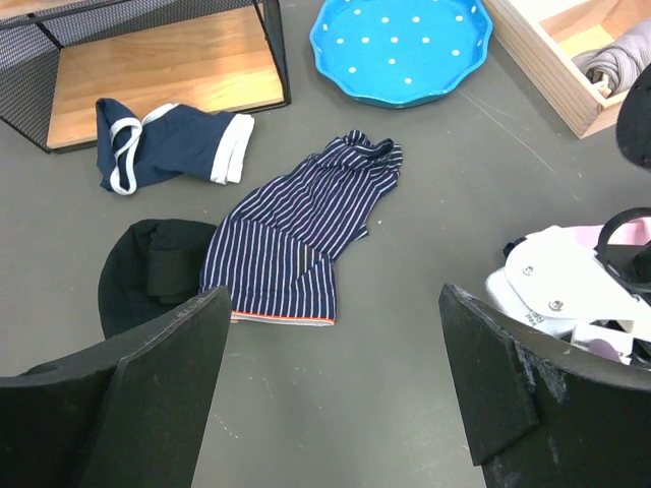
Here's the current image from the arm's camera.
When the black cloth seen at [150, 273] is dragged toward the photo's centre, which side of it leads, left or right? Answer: Right
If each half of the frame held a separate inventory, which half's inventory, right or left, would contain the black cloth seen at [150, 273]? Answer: Left
